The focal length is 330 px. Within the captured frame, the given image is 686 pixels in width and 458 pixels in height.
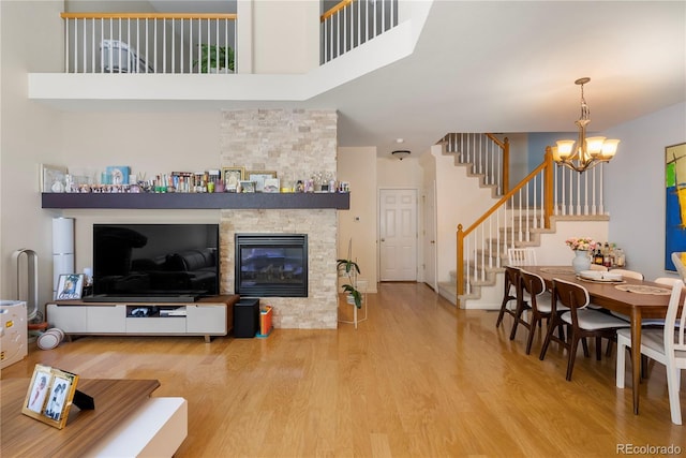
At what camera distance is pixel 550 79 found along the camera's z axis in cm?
323

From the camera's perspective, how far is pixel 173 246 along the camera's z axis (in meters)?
3.80

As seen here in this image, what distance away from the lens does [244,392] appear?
2.55 m

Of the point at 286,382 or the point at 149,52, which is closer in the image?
the point at 286,382

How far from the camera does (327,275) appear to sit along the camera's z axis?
13.4 feet

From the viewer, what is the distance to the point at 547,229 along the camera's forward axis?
196 inches

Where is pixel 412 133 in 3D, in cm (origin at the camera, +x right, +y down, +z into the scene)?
(108, -148, 514)

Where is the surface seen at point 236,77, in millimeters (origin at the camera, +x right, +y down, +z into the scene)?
(-1189, -1685, 3682)

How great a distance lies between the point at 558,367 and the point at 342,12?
5150 millimetres

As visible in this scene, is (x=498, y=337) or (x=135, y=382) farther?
(x=498, y=337)

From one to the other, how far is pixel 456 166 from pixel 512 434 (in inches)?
192

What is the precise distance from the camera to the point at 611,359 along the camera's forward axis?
3.15 m

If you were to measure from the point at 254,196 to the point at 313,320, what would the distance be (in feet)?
5.45

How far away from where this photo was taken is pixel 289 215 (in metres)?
4.08

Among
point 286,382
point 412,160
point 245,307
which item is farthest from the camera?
point 412,160

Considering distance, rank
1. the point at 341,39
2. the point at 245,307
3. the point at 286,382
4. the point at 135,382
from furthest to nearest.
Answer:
the point at 341,39 → the point at 245,307 → the point at 286,382 → the point at 135,382

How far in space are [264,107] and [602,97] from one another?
12.7 feet

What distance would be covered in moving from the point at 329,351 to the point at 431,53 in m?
2.91

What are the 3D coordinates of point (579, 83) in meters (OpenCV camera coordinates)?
(2.35, -1.45, 3.29)

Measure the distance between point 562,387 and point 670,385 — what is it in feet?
2.14

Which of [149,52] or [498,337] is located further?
[149,52]

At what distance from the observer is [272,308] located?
13.4 feet
